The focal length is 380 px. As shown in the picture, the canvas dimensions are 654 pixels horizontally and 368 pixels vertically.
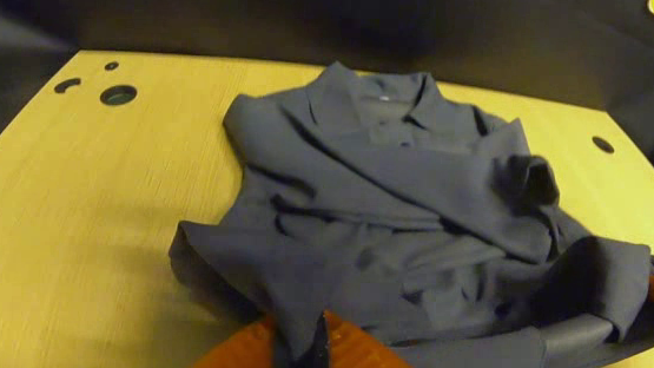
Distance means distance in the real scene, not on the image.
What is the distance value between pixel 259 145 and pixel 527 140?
16.42 inches

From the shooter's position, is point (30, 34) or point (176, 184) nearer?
point (176, 184)

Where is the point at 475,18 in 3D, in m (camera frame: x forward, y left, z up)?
(0.482, -0.227, 0.273)

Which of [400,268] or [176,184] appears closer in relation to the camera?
[400,268]

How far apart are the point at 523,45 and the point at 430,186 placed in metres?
0.38

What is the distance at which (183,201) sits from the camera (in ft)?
1.13

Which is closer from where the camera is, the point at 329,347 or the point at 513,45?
the point at 329,347

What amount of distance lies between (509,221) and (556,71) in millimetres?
410

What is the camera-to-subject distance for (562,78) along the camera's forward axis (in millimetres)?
575

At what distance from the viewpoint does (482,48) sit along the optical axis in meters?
0.54

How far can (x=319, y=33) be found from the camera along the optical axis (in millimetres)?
517

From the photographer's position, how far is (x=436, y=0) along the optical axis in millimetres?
456

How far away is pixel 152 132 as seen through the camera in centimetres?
41.1

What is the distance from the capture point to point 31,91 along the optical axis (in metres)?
0.51

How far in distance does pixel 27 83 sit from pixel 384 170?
626mm

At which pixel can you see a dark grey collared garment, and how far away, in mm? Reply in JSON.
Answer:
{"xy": [398, 225], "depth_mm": 323}

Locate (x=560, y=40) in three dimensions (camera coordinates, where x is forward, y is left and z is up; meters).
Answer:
(0.495, -0.392, 0.254)

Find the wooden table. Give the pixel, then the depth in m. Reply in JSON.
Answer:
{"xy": [45, 248], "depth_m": 0.270}

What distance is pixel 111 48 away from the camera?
0.52m
